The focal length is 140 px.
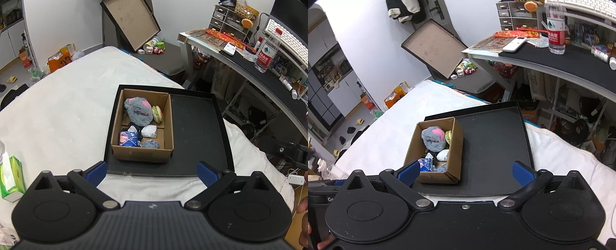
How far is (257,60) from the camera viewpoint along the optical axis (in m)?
0.425

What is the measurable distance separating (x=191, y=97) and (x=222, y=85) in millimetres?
343

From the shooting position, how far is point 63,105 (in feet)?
1.622

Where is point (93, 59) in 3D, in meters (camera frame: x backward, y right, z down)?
(-0.685, -0.331, -0.381)

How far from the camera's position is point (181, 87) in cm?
60.0

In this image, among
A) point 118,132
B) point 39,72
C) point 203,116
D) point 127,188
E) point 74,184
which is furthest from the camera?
point 39,72

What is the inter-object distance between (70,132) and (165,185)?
35.1cm

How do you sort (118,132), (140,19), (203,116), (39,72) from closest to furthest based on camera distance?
(118,132) < (203,116) < (140,19) < (39,72)

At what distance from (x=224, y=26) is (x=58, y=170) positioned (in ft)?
3.217

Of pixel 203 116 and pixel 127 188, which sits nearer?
pixel 127 188

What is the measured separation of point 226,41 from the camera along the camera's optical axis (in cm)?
54.5

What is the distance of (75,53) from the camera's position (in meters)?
1.282

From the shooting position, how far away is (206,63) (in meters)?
0.721

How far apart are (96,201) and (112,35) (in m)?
1.805

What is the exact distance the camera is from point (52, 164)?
14.23 inches

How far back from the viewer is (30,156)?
358mm

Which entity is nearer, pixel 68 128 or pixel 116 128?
pixel 116 128

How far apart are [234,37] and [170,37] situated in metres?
0.562

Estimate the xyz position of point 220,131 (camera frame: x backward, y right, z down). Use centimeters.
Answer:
(-51.0, 26.2, 1.2)

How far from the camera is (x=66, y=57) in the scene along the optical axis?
1157 millimetres

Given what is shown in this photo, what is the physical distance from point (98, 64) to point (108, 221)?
0.770 meters

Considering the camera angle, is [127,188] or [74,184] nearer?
[74,184]

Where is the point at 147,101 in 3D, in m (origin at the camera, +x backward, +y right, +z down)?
(-0.445, -0.017, -0.084)
